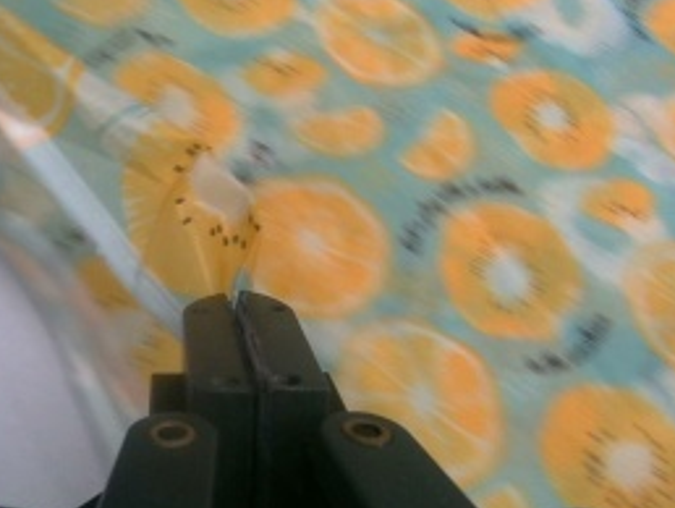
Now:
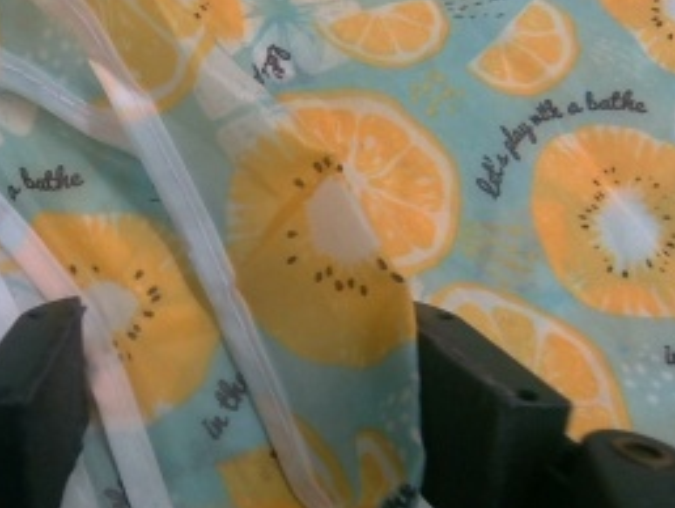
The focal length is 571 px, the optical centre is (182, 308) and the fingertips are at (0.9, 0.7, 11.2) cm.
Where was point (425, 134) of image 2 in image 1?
[365, 207]
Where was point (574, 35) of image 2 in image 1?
[471, 137]
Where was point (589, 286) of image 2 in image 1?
[479, 317]
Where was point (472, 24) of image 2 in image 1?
[400, 128]
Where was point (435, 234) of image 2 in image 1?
[370, 280]
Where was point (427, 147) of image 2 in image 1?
[366, 217]
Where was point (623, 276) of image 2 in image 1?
[503, 309]
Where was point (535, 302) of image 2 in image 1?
[440, 328]
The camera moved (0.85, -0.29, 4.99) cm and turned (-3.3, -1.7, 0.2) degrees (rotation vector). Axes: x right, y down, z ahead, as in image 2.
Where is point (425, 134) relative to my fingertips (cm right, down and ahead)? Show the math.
Match in image 1: (365, 207)
Lens distortion: small
Without the rotation = (365, 207) rotated by (3.3, 1.7, -0.2) degrees = (386, 171)
Shift in x = 386 - 425 = -39 px
Pixels from centre = 386 - 182 = 204 px
Depth = (focal length * move right - pixels from centre * move ahead) / shift = (571 * 0.85 - 204 * 4.99) / (-39) = (485.35 - 1017.96) / (-39) = -532.61 / (-39) = 13.7 cm
Right of the camera = (x - centre x) * depth / focal length = (425 - 182) * 13.7 / 571 = 5.8 cm
Down from the camera = (y - centre y) * depth / focal length = (134 - 308) * 13.7 / 571 = -4.2 cm
Offset = (right, down, depth) - fingertips = (5.8, -4.2, 13.7) - (0.9, 0.7, 11.2) = (4.9, -4.9, 2.5) cm
Between the fingers? no
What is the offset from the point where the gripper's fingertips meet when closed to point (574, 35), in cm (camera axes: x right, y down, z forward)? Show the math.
Match in image 1: (471, 137)
Lens distortion: small
Without the rotation = (471, 137) rotated by (3.3, 1.7, -0.2) degrees = (498, 96)
Shift in x = 498 - 574 = -76 px
Pixels from centre = 498 - 182 = 316 px
Depth = (focal length * move right - pixels from centre * move ahead) / shift = (571 * 0.85 - 316 * 4.99) / (-76) = (485.35 - 1576.84) / (-76) = -1091.49 / (-76) = 14.4 cm
Right of the camera ≈ 10.0 cm
Down from the camera ≈ -7.0 cm
Offset = (right, down, depth) - fingertips = (10.0, -7.0, 14.4) - (0.9, 0.7, 11.2) = (9.1, -7.7, 3.2) cm
Between the fingers? no
